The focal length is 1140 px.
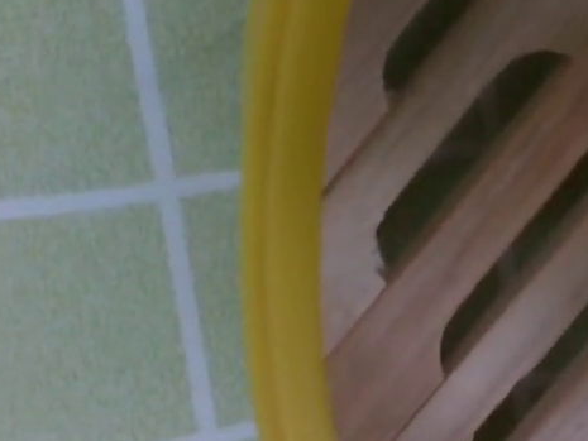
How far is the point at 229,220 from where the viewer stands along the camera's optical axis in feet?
0.545

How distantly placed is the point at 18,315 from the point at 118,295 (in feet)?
0.045

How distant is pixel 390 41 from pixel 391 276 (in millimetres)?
30

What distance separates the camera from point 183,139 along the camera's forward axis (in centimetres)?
16.3

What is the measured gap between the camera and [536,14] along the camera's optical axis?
143 millimetres

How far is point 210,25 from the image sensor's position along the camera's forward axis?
0.160 meters

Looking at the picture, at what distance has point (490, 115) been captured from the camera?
147 mm

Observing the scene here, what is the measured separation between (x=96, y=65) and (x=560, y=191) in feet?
0.214

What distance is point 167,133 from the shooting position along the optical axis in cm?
16.3

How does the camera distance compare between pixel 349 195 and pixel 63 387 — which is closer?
pixel 349 195

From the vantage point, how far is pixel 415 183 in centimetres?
14.8

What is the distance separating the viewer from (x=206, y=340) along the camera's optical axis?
171mm

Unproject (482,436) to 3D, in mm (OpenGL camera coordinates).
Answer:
(25, -29, -154)

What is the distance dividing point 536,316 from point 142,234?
0.057 meters

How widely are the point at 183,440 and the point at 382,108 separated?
0.062m

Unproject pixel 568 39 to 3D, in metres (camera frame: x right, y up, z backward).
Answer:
(0.035, 0.023, -0.144)

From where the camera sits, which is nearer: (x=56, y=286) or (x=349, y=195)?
(x=349, y=195)

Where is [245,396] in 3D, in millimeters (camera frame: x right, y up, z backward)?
(-7, -26, -173)

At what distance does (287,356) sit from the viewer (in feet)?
0.361

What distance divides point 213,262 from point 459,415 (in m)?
0.042
